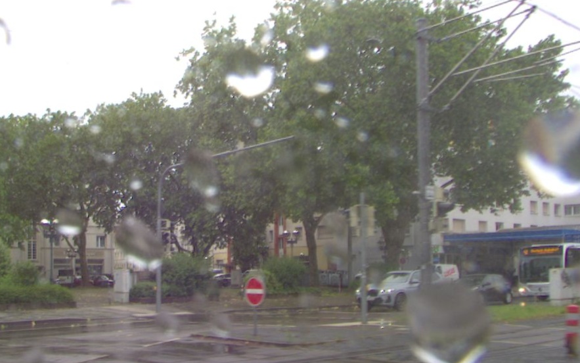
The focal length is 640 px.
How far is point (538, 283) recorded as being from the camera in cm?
3782

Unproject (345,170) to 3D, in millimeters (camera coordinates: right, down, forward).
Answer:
(3549, -634, 45512)

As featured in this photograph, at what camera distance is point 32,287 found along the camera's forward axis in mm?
25700

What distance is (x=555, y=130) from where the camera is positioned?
4262 centimetres

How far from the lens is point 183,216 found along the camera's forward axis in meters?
61.2

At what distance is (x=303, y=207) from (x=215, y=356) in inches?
1158

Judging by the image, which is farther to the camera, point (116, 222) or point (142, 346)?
point (116, 222)

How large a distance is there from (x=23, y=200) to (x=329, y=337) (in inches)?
1946

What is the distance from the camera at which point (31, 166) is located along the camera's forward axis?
5417 cm

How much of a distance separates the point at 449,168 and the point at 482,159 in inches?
168

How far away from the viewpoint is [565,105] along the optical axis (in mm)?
42627

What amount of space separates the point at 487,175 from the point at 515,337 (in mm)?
30041

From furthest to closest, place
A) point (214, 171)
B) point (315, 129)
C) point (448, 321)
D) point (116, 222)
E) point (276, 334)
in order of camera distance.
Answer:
1. point (116, 222)
2. point (214, 171)
3. point (315, 129)
4. point (448, 321)
5. point (276, 334)

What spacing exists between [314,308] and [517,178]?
1931 cm

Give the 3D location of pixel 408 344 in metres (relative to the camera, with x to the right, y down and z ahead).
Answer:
(2.31, 3.13, 13.30)

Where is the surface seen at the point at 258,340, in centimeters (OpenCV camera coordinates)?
(-63, 308, 1291)

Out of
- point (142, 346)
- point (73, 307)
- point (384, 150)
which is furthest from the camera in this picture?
point (384, 150)

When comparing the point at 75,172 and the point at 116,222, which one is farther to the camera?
the point at 116,222

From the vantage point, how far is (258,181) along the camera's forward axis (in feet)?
160

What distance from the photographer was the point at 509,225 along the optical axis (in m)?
79.1

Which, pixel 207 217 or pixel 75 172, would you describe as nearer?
pixel 207 217

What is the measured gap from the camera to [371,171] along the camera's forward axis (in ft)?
136

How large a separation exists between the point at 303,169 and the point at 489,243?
37358 mm
